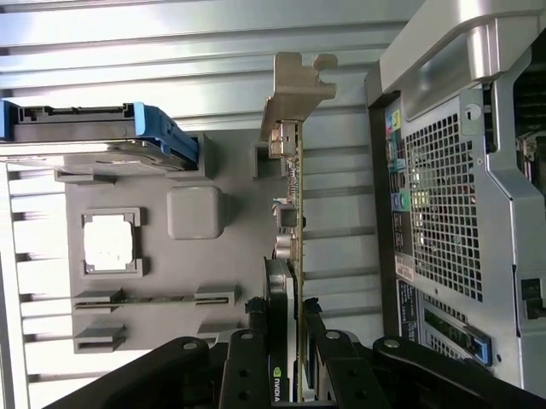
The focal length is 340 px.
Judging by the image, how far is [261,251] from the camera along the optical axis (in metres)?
0.322

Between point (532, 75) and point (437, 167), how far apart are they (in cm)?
17.7

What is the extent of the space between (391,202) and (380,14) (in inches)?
7.23

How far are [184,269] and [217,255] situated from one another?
3.4 cm

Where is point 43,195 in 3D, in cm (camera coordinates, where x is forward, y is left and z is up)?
(32.6, 22.5, 1.3)

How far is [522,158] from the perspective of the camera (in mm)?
308

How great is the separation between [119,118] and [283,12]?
0.751 feet

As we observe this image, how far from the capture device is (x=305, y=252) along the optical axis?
330 millimetres

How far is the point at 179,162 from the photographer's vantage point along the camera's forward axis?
247 millimetres

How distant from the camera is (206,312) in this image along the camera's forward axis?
1.054ft

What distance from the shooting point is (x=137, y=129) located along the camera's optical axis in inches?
6.31

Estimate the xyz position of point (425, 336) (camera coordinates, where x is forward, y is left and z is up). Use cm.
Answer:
(30.3, -14.0, -11.7)

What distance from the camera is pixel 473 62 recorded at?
0.561 feet

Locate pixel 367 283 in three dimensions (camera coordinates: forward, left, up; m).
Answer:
(0.329, -0.093, -0.073)

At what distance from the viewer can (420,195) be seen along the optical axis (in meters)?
0.255

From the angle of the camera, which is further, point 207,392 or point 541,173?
point 541,173

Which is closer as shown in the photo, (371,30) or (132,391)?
(132,391)

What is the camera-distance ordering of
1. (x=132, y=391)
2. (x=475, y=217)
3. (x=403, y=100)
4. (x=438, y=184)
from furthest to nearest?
(x=403, y=100) > (x=438, y=184) > (x=475, y=217) > (x=132, y=391)

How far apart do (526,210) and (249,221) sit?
21.7cm

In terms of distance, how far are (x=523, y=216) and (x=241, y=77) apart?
10.19 inches

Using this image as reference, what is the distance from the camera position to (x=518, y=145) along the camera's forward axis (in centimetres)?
30.9

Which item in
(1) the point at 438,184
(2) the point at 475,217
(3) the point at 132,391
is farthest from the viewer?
(1) the point at 438,184
